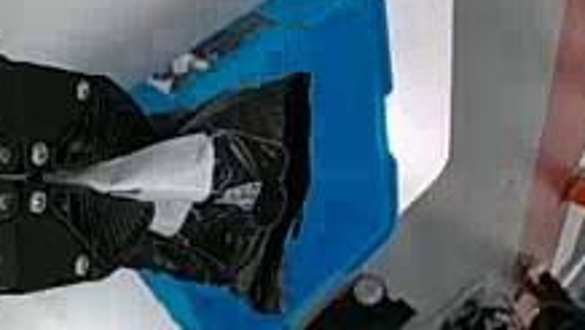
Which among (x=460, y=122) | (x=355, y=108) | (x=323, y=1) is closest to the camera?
(x=323, y=1)

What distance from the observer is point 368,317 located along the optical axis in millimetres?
2448

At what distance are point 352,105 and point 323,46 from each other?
0.062 metres

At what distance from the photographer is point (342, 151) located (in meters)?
0.555

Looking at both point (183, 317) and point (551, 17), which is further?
point (551, 17)

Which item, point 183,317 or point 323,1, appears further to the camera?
point 183,317

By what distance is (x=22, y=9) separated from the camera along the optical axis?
0.323m

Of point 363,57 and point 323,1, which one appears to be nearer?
point 323,1

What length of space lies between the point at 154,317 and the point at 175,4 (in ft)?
0.956

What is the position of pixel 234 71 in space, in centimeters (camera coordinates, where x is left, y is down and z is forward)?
(3.4, -5.7, 35.6)

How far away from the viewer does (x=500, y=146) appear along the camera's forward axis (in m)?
3.120

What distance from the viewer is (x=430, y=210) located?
2.908 m

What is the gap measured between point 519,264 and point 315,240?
4.512 meters

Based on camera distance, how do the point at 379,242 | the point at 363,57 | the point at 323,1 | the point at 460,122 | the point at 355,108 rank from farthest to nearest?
the point at 460,122 → the point at 379,242 → the point at 355,108 → the point at 363,57 → the point at 323,1

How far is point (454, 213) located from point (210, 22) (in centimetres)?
290.8

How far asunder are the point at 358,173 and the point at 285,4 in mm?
210

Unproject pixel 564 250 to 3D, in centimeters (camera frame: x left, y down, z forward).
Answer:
(-273.9, 86.3, 561.5)

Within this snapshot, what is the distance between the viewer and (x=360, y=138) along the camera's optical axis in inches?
20.67

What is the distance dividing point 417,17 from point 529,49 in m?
2.425

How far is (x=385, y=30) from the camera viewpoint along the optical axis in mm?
424

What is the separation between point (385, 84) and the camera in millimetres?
465

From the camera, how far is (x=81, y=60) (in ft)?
1.187

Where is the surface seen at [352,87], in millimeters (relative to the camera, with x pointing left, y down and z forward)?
(-51, -64, 478)
